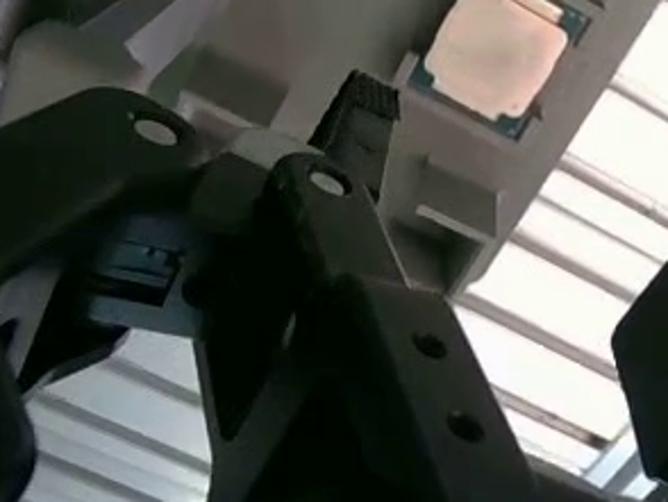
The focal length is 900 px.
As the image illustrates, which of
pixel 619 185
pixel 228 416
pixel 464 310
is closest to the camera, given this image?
pixel 228 416

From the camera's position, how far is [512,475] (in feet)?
0.248

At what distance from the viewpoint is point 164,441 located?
47.5cm

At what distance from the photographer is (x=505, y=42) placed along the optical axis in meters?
0.321

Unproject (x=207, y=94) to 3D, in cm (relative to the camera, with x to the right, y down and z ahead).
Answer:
(-4.4, -5.6, 33.2)

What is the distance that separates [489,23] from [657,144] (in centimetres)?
9.1

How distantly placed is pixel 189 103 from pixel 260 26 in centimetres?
4.6

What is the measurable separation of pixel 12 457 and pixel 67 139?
0.045 meters

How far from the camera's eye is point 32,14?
338 mm

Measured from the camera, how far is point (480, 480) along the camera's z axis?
0.073 metres

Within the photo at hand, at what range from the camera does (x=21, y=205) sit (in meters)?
0.091

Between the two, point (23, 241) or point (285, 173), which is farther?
point (285, 173)

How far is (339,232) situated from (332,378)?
20 millimetres

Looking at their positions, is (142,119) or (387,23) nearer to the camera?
(142,119)

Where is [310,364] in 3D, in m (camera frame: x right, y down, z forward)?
(-0.002, 0.012, 0.095)

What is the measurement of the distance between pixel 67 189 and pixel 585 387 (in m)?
0.363

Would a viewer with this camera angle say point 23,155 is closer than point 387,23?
Yes

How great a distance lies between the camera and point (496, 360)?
418mm

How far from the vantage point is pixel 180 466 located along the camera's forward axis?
1.584ft

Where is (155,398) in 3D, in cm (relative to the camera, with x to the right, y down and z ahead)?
(-8.6, 7.3, 46.1)

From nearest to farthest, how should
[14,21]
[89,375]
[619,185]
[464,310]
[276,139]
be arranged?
[276,139], [14,21], [619,185], [464,310], [89,375]

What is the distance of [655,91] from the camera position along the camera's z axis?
342 mm
